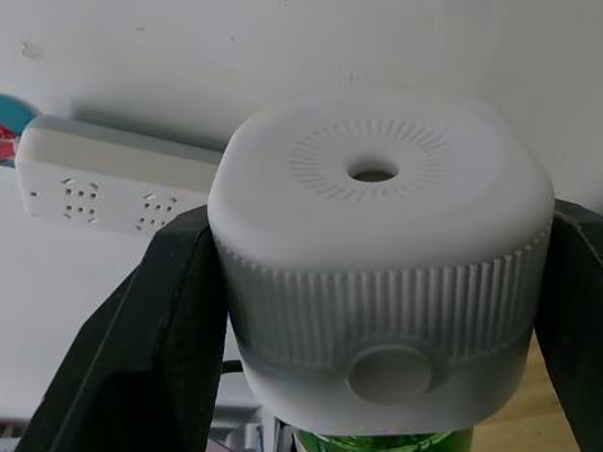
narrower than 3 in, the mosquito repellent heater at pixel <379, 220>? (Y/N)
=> Y
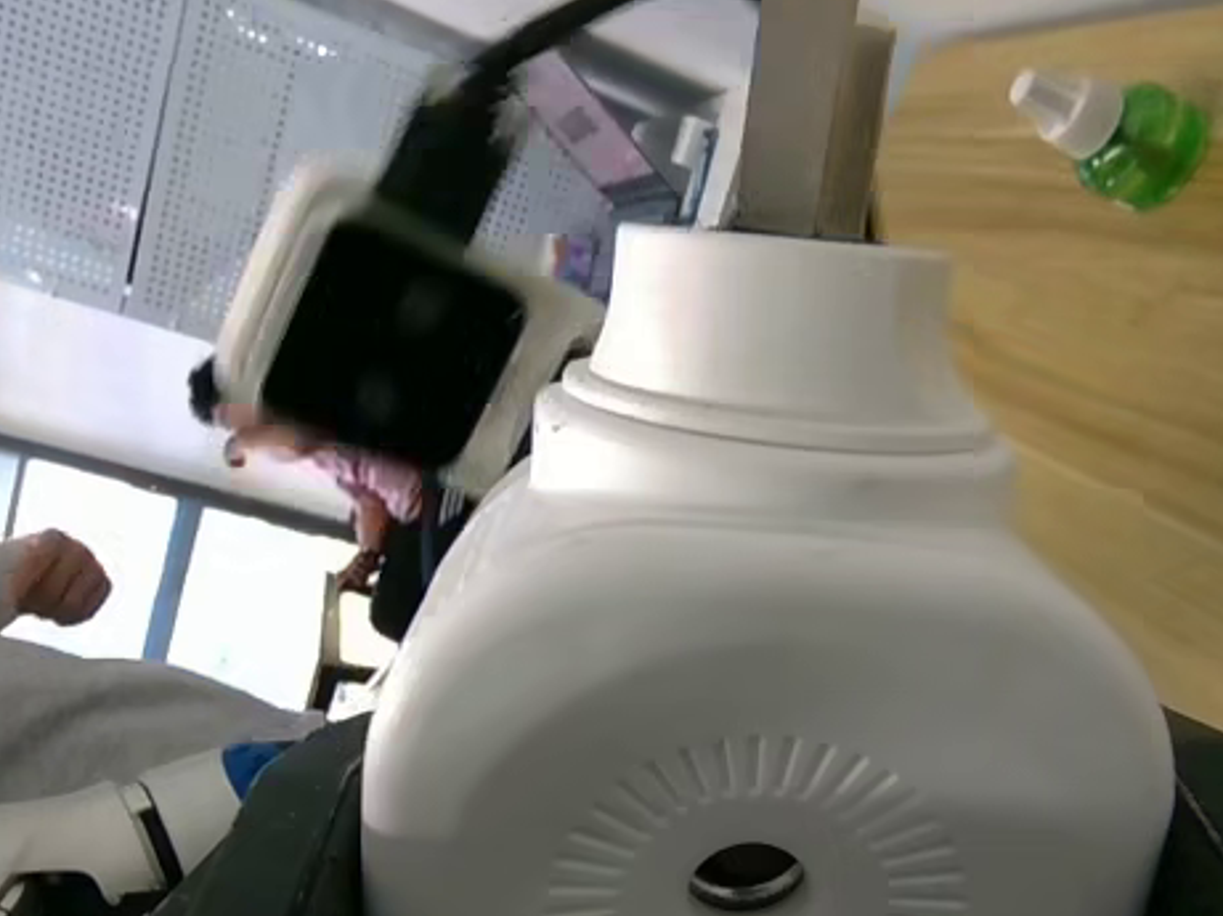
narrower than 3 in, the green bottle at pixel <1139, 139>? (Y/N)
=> Y
